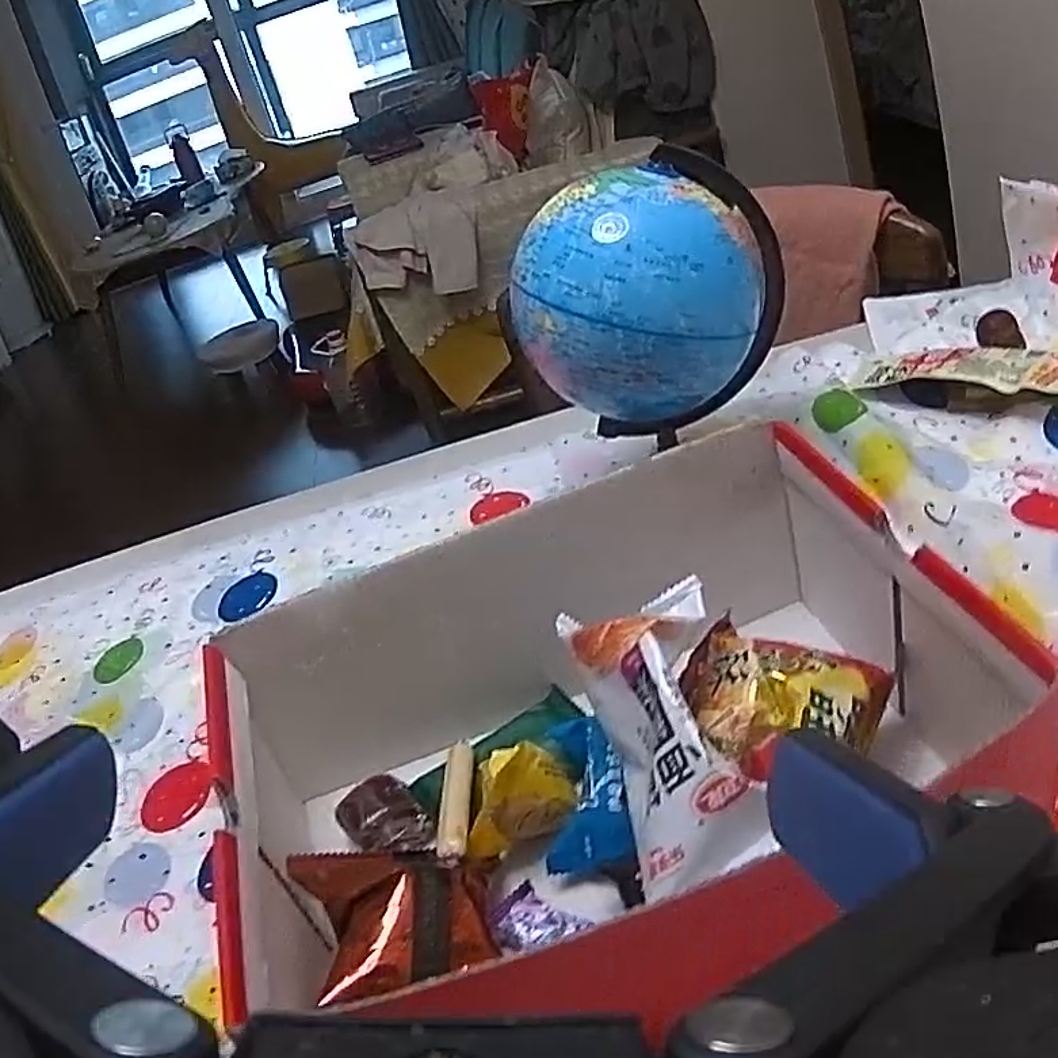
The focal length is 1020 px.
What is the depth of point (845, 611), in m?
0.435
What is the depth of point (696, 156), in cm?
49.7
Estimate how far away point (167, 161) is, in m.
4.647
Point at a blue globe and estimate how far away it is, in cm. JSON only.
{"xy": [637, 272], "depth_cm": 47.4}
